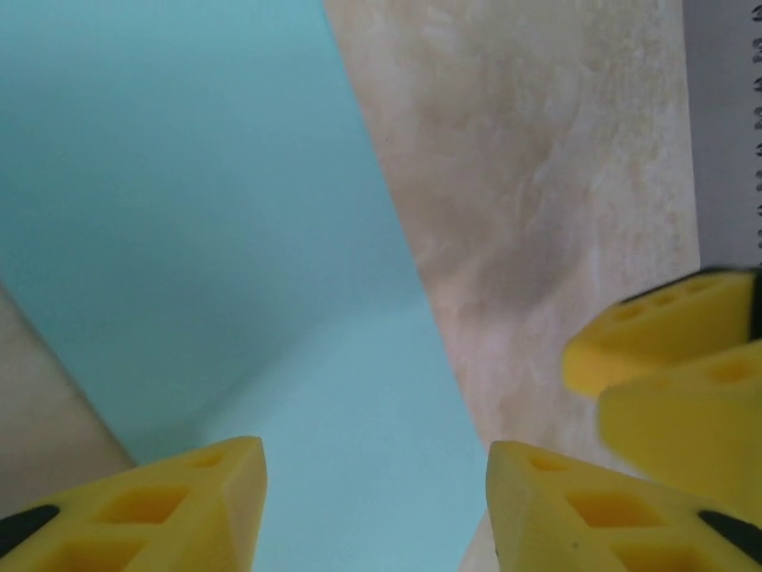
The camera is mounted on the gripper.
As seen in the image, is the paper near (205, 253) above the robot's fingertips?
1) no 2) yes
2
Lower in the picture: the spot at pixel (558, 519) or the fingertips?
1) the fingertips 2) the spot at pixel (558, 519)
2
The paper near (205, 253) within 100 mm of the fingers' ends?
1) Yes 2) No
1
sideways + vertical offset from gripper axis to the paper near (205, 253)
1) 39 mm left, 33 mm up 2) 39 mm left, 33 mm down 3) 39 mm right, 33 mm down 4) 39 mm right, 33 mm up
1
